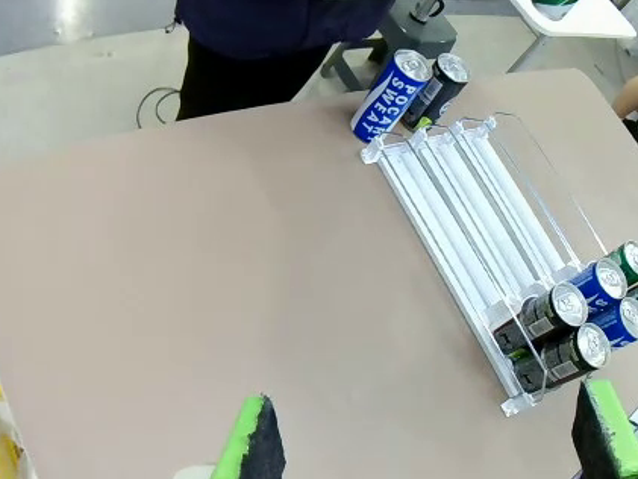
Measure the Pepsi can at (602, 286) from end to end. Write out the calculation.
Physical size: about 5.7 cm
Opposite edges: (589, 264), (615, 306)
Apparent size = sqrt((615 - 589)^2 + (306 - 264)^2) = 49 px
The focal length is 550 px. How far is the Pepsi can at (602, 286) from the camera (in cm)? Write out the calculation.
Distance = focal length * physical size / apparent size = 550 * 5.7 / 49 = 64.0 cm
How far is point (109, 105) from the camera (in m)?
1.562
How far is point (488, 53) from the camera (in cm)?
272.3
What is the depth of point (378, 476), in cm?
52.4
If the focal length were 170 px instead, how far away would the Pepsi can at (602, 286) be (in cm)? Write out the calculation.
Distance = focal length * physical size / apparent size = 170 * 5.7 / 49 = 19.8 cm
